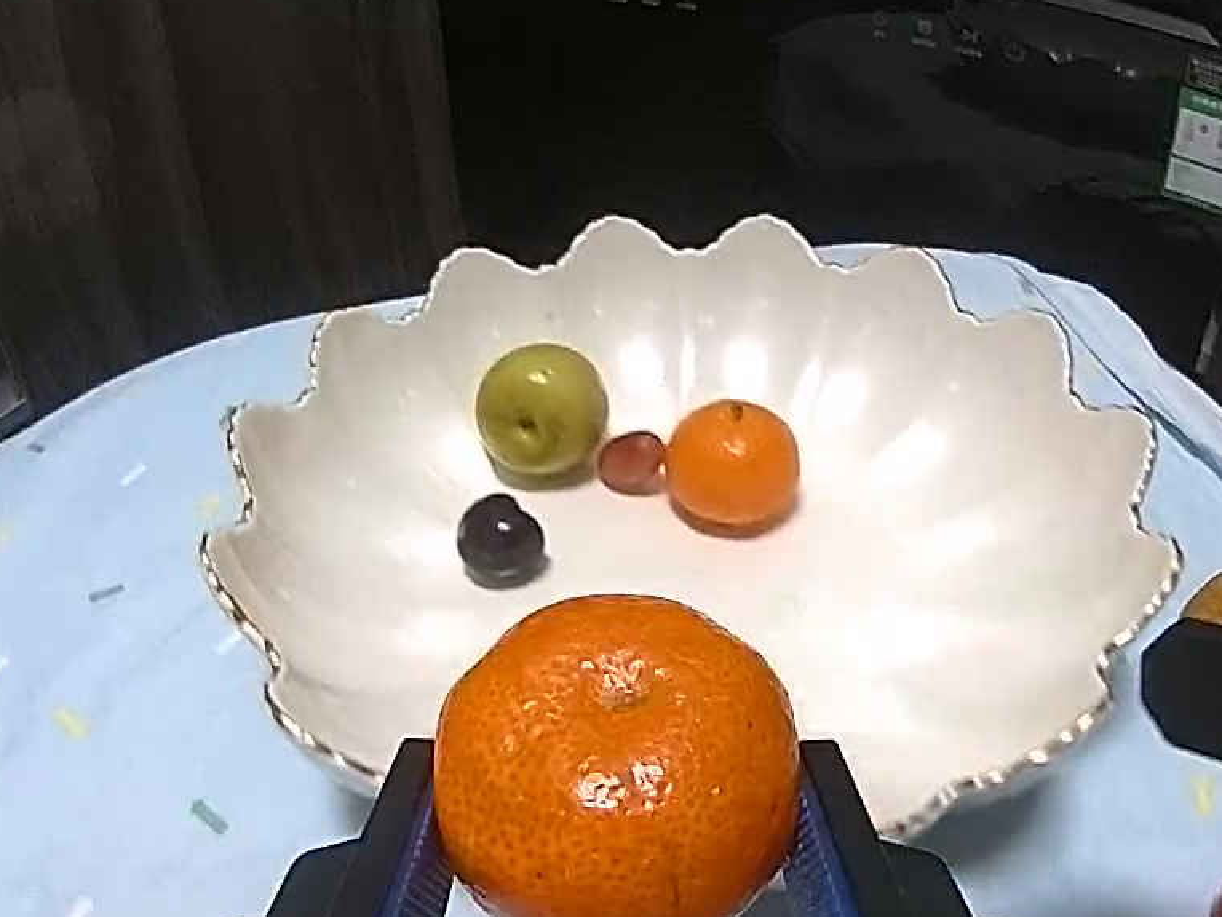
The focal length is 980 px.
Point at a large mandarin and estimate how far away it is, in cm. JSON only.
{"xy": [617, 775], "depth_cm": 9.7}
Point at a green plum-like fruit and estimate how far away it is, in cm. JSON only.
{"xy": [542, 416], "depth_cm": 33.8}
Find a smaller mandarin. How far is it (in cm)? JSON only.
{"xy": [733, 467], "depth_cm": 32.0}
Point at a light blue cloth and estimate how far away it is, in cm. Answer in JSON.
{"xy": [71, 706], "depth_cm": 28.9}
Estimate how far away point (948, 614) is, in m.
0.30
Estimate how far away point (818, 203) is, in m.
0.61
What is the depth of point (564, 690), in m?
0.10
